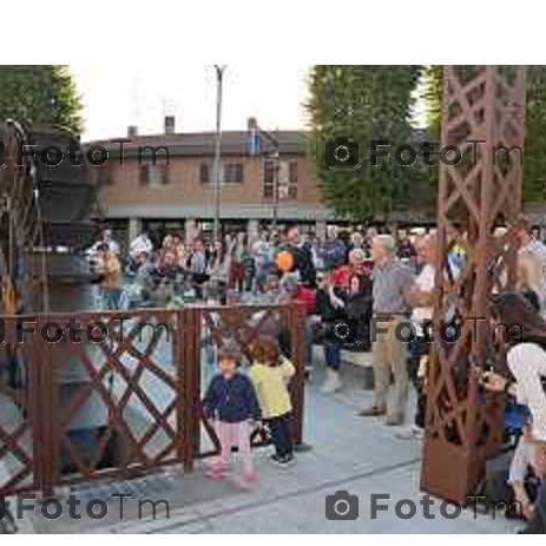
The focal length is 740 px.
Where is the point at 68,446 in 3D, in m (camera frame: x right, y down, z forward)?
(-1.55, 1.32, 5.58)

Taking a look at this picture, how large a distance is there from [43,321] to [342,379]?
16.5 ft

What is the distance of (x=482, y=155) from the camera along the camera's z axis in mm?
5145

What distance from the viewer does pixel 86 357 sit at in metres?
5.55

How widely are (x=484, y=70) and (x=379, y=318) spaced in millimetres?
3072

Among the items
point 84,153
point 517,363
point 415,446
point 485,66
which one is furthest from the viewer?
point 84,153

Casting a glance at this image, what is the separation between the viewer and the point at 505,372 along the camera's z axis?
541 cm

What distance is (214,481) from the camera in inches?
234

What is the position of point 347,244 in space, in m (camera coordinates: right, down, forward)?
(1.75, -0.66, 17.41)

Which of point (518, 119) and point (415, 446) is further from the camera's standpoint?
point (415, 446)

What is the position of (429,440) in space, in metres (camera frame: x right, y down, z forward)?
(1.22, 1.30, 5.70)

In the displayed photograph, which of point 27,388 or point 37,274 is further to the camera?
point 37,274

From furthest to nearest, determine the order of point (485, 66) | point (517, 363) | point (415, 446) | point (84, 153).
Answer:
point (84, 153), point (415, 446), point (485, 66), point (517, 363)

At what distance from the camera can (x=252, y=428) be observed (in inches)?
261

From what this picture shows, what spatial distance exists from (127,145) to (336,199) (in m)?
14.6

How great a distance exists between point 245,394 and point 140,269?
9680mm

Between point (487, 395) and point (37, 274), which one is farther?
point (37, 274)

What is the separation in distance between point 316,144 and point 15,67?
1325 centimetres

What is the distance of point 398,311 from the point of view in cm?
744

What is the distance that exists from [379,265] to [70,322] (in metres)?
3.39

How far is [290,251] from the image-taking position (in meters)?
11.2

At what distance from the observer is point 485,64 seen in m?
5.10

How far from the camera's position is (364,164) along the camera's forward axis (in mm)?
32563
